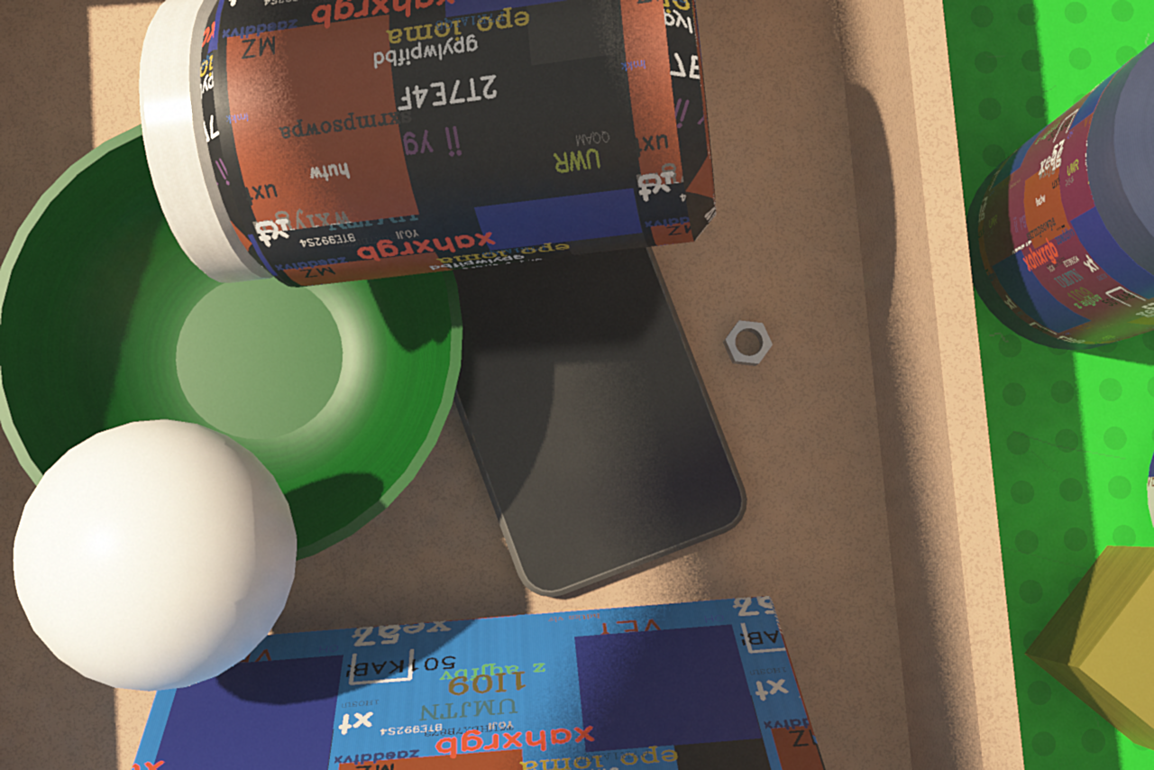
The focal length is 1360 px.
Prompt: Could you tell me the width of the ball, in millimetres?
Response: 64

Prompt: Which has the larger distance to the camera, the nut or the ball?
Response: nut

